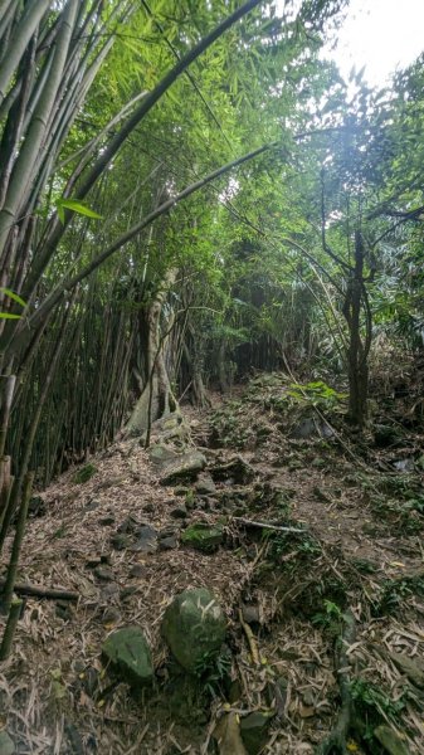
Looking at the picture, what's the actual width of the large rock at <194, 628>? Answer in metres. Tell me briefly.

The estimated width of the large rock at <194, 628> is 0.33 meters.

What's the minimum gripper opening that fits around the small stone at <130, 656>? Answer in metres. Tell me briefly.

The small stone at <130, 656> measures 0.21 meters across.

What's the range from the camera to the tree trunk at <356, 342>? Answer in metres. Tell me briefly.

Along the camera's viewing axis, the tree trunk at <356, 342> is 4.50 meters out.

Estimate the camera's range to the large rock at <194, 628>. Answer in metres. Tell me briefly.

The large rock at <194, 628> has a depth from the camera of 2.28 meters.

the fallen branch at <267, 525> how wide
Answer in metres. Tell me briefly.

For the fallen branch at <267, 525>, the width is 0.05 meters.

